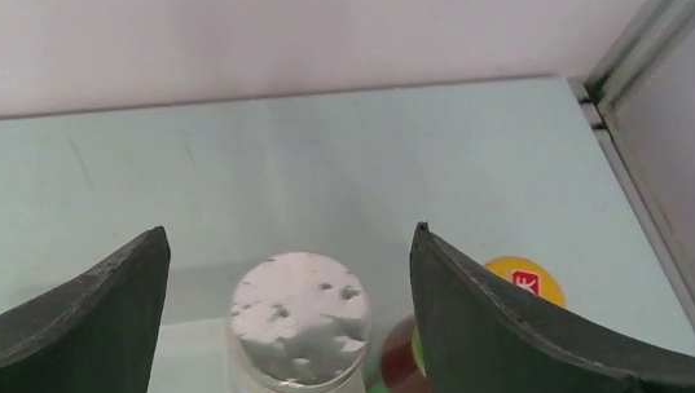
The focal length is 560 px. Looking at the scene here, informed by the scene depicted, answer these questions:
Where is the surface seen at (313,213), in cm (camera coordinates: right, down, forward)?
(-2.6, 1.3, 41.9)

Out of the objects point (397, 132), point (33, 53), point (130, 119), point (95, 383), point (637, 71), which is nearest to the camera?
point (95, 383)

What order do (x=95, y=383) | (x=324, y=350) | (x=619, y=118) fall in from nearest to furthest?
(x=95, y=383) → (x=324, y=350) → (x=619, y=118)

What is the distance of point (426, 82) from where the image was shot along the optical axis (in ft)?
1.646

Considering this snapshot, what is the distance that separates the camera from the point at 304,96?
47.2 centimetres

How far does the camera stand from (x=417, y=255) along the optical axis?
143 mm

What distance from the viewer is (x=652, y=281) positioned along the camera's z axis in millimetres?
436

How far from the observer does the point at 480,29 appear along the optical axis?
456 millimetres

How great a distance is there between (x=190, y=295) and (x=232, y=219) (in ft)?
0.210

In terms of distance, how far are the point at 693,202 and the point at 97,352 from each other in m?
0.514

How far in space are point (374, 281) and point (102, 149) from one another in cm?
23.0

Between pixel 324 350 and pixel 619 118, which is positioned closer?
pixel 324 350

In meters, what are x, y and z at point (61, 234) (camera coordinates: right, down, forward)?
(-0.204, 0.027, 0.379)

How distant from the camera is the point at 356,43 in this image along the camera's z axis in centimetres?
43.7

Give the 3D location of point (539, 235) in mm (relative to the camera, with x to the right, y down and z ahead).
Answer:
(144, 30, 440)

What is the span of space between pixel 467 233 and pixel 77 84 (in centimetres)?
31.9

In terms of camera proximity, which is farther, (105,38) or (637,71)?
(637,71)

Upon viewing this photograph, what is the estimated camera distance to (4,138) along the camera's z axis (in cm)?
40.7

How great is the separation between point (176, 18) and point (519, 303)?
34.5 cm

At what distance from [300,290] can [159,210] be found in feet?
0.700

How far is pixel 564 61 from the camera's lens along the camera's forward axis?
52.0 cm

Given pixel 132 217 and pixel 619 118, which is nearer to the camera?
pixel 132 217

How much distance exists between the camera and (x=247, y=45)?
41.5cm
